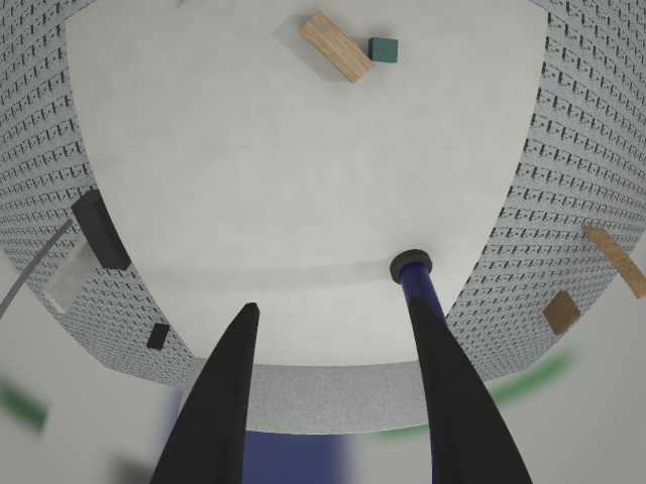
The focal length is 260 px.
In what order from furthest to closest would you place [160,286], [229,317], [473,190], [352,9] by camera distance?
[229,317] → [160,286] → [473,190] → [352,9]

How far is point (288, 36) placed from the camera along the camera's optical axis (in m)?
0.260

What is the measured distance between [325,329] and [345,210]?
373 mm

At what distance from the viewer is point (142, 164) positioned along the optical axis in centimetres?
36.2

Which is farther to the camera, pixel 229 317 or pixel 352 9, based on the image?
pixel 229 317

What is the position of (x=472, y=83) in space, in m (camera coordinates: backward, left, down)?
(-0.290, -0.223, -0.237)

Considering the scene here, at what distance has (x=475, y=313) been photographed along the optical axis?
2.172 meters

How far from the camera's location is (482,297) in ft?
6.625

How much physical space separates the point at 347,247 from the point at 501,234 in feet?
5.351

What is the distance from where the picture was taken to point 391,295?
584mm

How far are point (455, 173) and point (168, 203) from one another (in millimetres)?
512

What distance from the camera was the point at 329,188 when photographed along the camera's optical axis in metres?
0.408

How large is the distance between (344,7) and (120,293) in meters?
2.754

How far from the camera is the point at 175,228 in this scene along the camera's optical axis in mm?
451

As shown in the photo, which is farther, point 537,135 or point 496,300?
point 496,300

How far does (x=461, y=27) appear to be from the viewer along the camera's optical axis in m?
0.237

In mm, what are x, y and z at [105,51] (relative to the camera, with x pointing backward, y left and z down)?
(-225, 346, -303)
